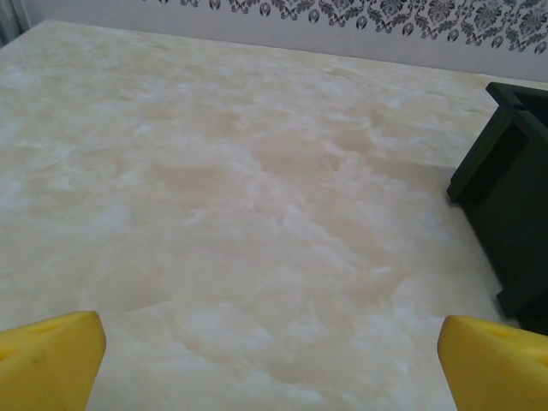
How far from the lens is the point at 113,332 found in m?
0.155

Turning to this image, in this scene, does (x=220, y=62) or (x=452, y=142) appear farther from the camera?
(x=220, y=62)

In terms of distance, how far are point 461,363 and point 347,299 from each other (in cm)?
10.0

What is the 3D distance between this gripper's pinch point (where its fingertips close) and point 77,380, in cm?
5.0

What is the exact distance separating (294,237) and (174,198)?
0.083 meters

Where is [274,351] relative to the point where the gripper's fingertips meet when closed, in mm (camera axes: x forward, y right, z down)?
(64, 2, 33)

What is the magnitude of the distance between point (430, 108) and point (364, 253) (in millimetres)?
235

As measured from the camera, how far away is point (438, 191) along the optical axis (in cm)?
26.0

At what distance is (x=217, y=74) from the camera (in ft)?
1.169

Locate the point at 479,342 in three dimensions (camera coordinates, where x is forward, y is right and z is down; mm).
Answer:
(77, 49, 31)

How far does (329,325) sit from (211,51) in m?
0.347

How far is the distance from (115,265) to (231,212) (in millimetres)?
75

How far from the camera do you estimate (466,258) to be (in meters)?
0.215

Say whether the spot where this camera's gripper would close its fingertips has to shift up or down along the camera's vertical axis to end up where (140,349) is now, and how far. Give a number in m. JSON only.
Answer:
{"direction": "down", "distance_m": 0.030}

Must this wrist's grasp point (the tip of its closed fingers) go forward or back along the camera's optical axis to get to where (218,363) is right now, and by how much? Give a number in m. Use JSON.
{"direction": "forward", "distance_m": 0.058}

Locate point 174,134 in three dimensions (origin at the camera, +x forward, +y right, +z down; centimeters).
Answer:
(27.2, -7.6, -6.0)

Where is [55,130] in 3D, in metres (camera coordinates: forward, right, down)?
(0.257, -0.164, -0.060)

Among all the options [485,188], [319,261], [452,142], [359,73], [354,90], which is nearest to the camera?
[319,261]

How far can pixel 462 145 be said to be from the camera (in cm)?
31.4

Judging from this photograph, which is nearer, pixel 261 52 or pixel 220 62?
pixel 220 62

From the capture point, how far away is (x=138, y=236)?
196 mm

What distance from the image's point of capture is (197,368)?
149mm

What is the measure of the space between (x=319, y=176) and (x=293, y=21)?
0.257 meters

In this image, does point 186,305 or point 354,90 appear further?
point 354,90

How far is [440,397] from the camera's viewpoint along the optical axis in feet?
0.499

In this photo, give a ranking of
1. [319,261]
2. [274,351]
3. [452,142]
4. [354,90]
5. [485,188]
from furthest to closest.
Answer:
1. [354,90]
2. [452,142]
3. [485,188]
4. [319,261]
5. [274,351]

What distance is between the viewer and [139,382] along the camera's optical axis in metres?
0.142
